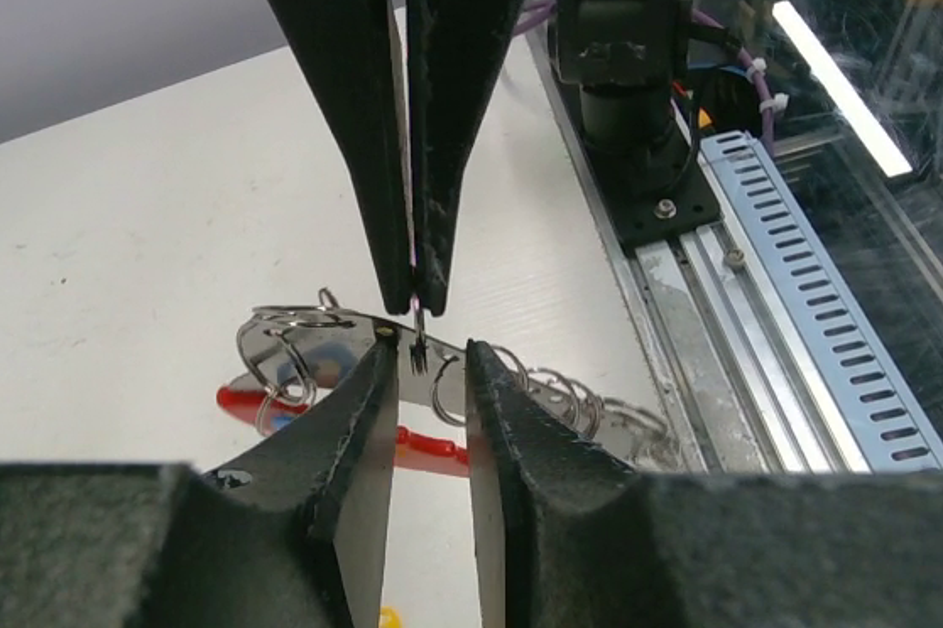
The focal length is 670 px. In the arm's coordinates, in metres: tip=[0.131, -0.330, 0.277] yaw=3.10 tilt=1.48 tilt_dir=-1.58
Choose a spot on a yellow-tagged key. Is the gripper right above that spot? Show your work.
Yellow-tagged key: at (392, 622)
Where the gripper would land: (433, 355)
Error right in the image ≈ -0.095 m
Error up in the image ≈ -0.024 m
Image right, in the arm's axes = (cos(yaw), sin(yaw)) = (cos(3.10), sin(3.10)) = (-0.999, 0.042)
Image up, in the arm's axes = (-sin(yaw), cos(yaw)) = (-0.042, -0.999)
Move = error right × image right + error up × image up = -0.095 × (-0.999, 0.042) + (-0.024) × (-0.042, -0.999) = (0.096, 0.020) m
New position = tip + move = (0.131, -0.330) + (0.096, 0.020) = (0.227, -0.310) m
Length of the move = √(0.096² + 0.020²) = 0.098 m
Lined up (within 0.02 m)? 0.098 ≥ 0.02, so no
